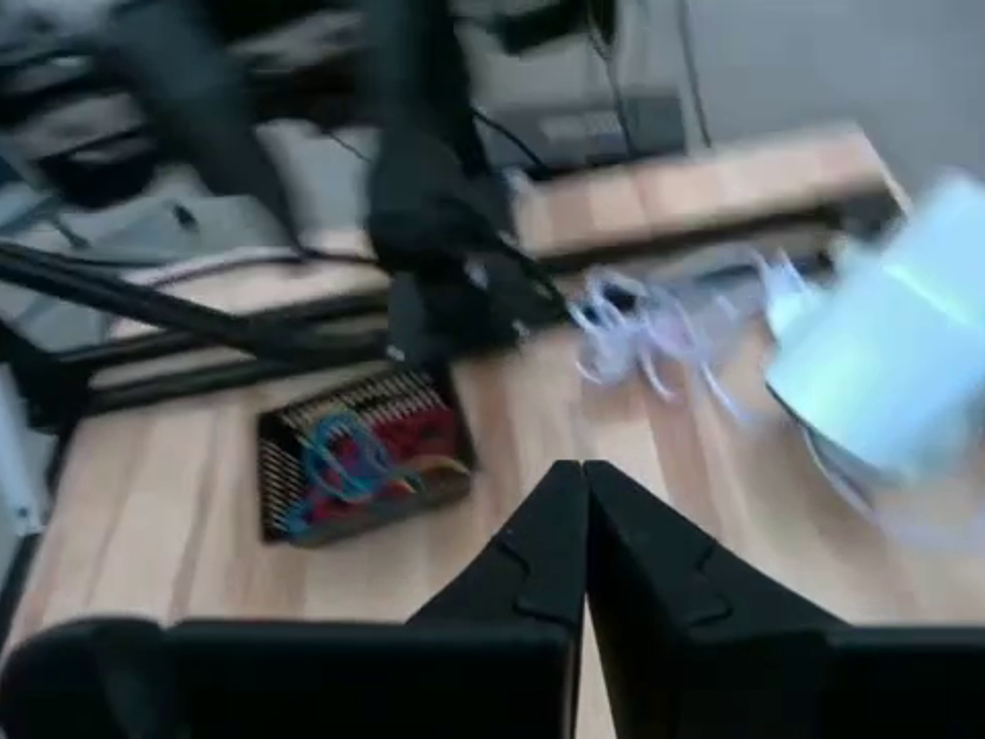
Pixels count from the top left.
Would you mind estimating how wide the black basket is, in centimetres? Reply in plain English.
The true width of the black basket is 16.2 centimeters.
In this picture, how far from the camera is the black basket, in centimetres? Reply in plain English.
The black basket has a depth from the camera of 53.4 centimeters.
